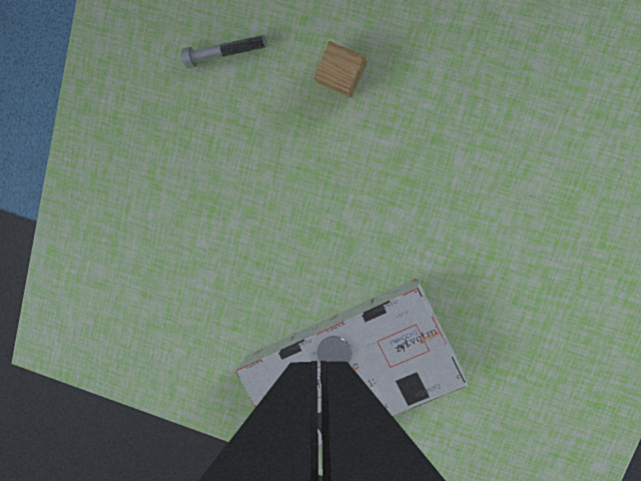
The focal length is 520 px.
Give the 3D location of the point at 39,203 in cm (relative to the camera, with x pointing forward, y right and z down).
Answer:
(36.6, -19.8, -2.6)

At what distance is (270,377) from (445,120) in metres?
0.19

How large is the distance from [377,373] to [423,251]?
81mm

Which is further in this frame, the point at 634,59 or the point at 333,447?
the point at 634,59

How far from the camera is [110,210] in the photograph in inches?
14.08

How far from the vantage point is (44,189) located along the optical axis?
36.3 centimetres

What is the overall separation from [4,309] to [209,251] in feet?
3.68

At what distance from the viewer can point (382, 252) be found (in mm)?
333

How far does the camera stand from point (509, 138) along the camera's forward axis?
1.021ft

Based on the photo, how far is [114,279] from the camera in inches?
14.37

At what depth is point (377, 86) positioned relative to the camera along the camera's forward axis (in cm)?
31.8

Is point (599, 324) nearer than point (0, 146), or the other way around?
point (599, 324)

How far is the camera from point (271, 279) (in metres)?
0.35

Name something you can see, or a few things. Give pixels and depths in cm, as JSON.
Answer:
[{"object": "bolt", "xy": [221, 50], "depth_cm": 31.9}, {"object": "coin", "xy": [334, 350], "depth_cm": 31.7}, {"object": "box", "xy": [380, 352], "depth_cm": 31.5}, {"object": "block", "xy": [341, 69], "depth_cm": 29.8}]

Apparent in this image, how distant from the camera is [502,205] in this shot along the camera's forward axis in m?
0.32

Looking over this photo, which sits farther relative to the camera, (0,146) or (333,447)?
(0,146)

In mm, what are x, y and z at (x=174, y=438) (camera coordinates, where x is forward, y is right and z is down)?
(1218, -342, 464)

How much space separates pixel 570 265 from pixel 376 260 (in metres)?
0.12
